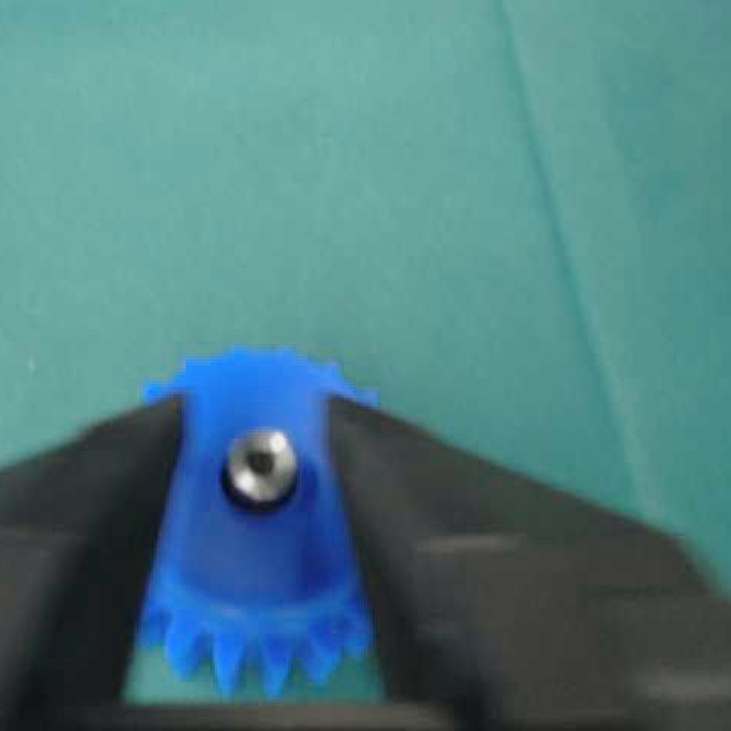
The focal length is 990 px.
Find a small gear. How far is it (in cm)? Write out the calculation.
Position in the image: (253, 585)
Opposite edges: (254, 662), (262, 350)
Apparent size = √((262 - 254)² + (662 - 350)²) = 312 px
Actual size ≈ 5.7 cm
Depth = focal length × actual size / apparent size = 990 × 5.7 / 312 = 18.1 cm
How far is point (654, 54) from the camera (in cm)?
26.9
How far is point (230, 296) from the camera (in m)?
0.24
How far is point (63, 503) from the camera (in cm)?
10.5
